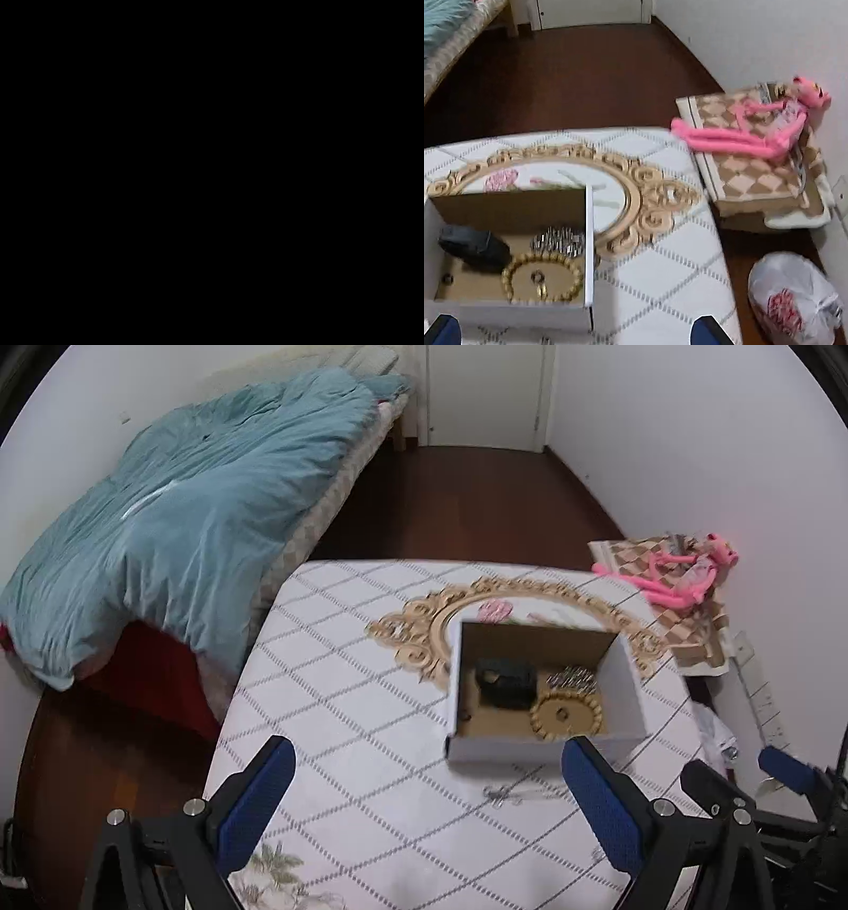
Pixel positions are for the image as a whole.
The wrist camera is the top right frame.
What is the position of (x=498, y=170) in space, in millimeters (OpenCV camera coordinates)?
(-188, -7, 392)

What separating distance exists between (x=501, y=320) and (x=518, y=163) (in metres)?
0.24

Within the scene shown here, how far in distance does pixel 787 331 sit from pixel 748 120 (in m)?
0.61

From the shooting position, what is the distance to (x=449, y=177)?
1.248 ft

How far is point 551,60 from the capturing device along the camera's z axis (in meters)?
1.71

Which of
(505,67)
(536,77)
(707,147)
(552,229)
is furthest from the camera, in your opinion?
(505,67)

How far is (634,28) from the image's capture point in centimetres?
219.4

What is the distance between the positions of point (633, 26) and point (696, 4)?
90.2 cm

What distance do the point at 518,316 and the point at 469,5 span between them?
1.33 m

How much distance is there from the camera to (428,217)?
260 millimetres

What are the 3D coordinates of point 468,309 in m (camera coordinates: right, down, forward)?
(-0.134, 0.109, 0.200)

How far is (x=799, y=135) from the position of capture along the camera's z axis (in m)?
0.79

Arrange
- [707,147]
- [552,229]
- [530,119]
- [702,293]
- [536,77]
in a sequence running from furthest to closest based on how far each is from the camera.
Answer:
[536,77] > [530,119] > [707,147] > [552,229] > [702,293]

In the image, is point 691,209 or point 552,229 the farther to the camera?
point 691,209

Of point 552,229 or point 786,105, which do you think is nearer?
point 552,229

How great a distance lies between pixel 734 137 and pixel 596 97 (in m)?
0.77

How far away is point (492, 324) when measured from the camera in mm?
231

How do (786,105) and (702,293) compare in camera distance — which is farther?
(786,105)

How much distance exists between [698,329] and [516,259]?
242 mm

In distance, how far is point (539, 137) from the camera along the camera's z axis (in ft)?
1.46

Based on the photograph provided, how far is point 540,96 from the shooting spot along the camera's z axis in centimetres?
139.4

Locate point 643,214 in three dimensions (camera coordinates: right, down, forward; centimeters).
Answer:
(0.9, 4.9, 35.4)

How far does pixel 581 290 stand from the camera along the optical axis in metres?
0.28
